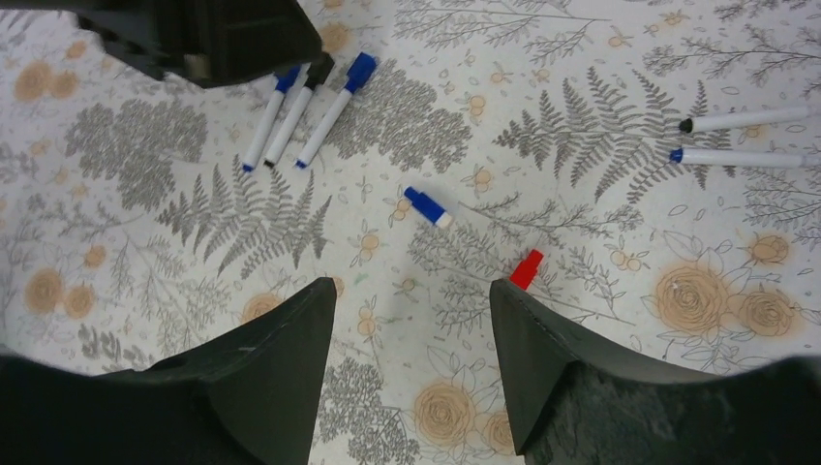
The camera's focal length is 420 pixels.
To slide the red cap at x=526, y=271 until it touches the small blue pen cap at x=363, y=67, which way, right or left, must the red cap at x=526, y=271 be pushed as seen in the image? Left.
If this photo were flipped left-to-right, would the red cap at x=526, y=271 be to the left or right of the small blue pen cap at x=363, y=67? Left.
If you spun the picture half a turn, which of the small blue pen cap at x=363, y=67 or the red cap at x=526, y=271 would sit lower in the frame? The small blue pen cap.
